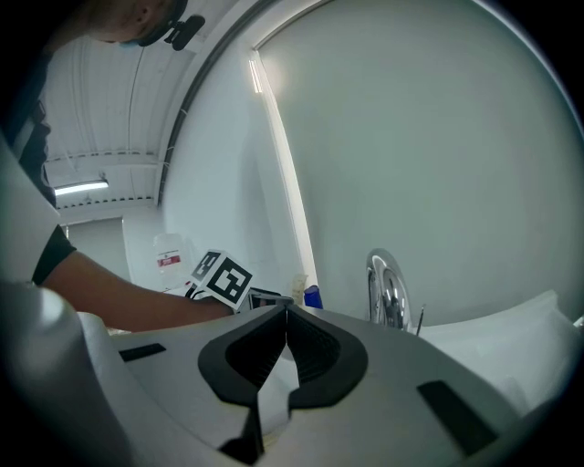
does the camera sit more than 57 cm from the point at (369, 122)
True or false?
false

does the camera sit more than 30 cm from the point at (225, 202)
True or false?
true

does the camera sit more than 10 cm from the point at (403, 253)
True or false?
true

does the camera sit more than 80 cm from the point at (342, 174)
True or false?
false

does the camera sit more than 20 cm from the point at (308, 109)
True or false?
true

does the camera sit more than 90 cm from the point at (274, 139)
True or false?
false

